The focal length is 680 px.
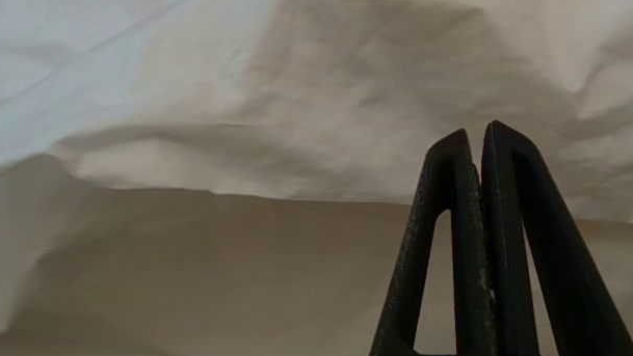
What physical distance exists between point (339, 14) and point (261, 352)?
29.2 centimetres

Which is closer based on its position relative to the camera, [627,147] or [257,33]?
[257,33]

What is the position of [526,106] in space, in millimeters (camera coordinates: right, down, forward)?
(91, -31, 284)

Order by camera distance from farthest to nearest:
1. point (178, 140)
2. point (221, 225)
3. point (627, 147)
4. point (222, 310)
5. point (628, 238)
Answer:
1. point (222, 310)
2. point (221, 225)
3. point (628, 238)
4. point (627, 147)
5. point (178, 140)

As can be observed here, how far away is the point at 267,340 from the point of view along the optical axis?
480 mm

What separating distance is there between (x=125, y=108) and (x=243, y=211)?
0.511 ft

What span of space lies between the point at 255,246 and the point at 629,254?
22.0cm

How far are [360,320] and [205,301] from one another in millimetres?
104

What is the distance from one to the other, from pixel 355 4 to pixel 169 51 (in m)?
0.074

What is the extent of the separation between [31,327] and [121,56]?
30.6 cm

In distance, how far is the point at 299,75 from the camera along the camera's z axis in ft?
0.889

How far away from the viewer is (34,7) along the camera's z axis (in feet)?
1.427

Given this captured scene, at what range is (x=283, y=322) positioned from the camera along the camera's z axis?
1.525ft

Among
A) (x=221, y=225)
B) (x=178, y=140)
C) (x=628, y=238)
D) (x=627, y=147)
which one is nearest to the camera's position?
(x=178, y=140)

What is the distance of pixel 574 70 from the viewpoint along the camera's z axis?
28.2 centimetres

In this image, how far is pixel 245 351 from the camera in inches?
19.29

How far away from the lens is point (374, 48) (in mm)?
278

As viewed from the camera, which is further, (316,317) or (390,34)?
(316,317)

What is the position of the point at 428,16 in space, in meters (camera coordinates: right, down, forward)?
(0.046, -0.066, 0.272)

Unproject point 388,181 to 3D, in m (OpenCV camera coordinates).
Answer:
(0.031, 0.001, 0.291)

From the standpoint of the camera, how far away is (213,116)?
25.7cm

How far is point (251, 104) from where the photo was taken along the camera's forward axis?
0.851 feet
